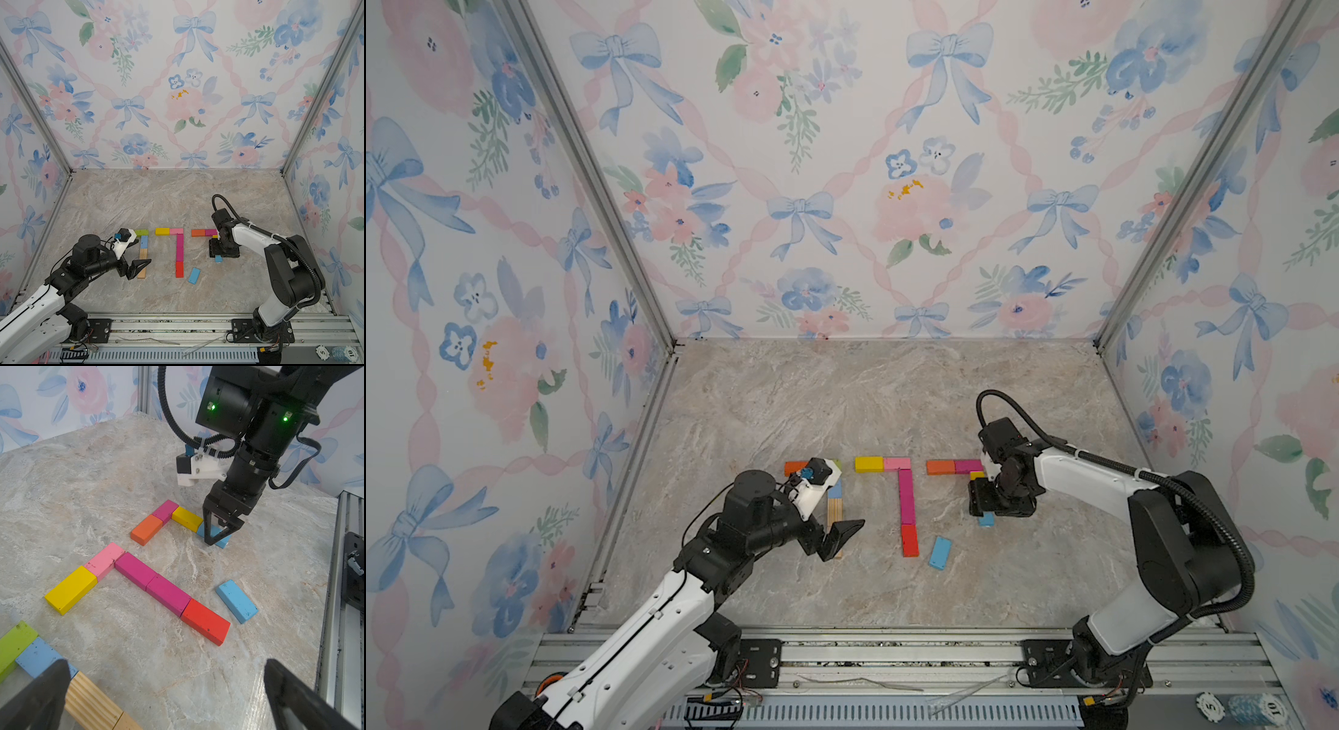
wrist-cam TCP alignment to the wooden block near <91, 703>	left: 7.4 cm; down: 12.6 cm
